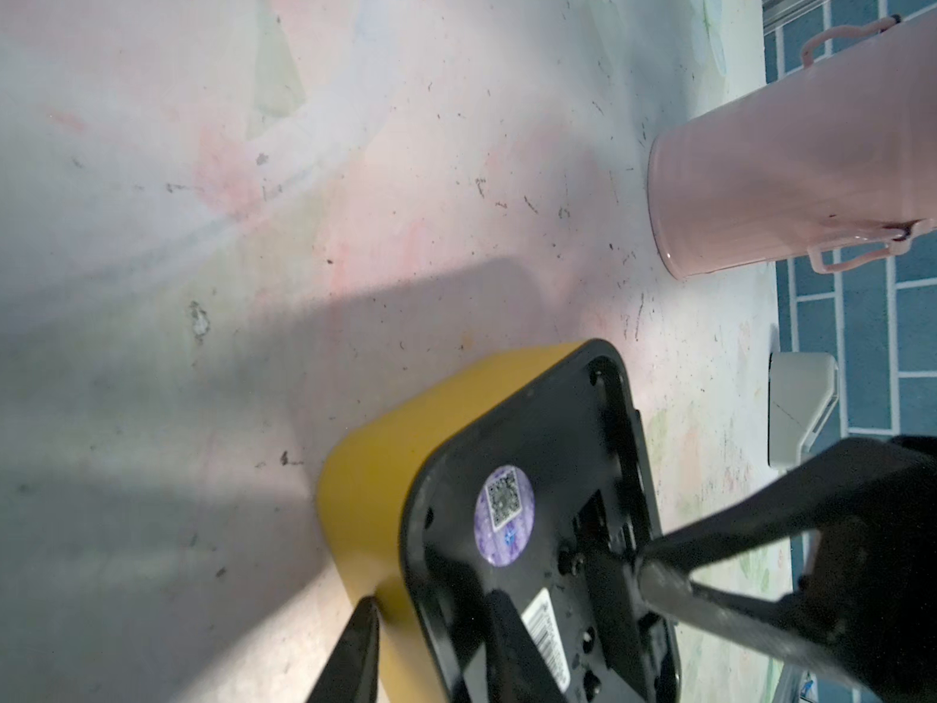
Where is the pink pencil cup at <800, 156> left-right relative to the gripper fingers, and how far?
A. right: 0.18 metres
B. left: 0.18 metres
A

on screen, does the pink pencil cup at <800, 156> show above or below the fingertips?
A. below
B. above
B

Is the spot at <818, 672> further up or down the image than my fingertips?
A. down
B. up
A

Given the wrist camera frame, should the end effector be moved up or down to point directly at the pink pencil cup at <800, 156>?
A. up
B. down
A

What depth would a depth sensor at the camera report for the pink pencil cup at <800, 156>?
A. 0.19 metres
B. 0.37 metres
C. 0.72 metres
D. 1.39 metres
A

